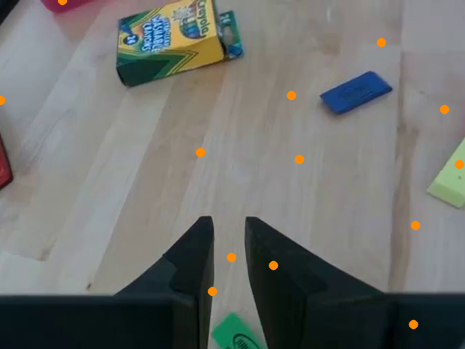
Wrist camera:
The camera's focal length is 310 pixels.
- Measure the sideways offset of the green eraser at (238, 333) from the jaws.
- 0.012 m to the right
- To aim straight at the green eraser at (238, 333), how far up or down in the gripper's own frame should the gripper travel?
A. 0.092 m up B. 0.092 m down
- B
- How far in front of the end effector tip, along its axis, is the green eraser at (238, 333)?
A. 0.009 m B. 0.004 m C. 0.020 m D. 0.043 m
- D
